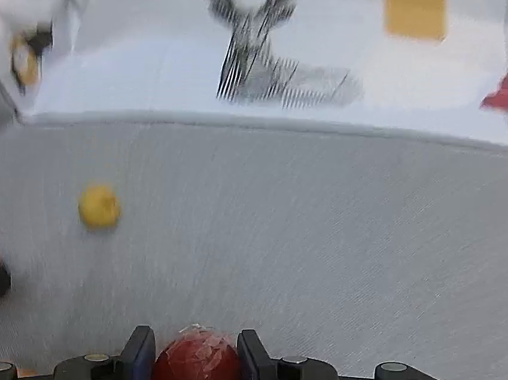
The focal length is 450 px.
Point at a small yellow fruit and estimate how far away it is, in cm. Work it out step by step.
Location: (99, 209)
Edge pixels: (99, 184), (99, 227)
Apparent size = 227 - 184 = 43 px
Physical size ≈ 2.7 cm
Depth = focal length × physical size / apparent size = 450 × 2.7 / 43 = 28.3 cm
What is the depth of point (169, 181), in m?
0.311
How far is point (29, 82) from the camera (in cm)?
38.4
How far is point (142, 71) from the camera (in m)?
0.402
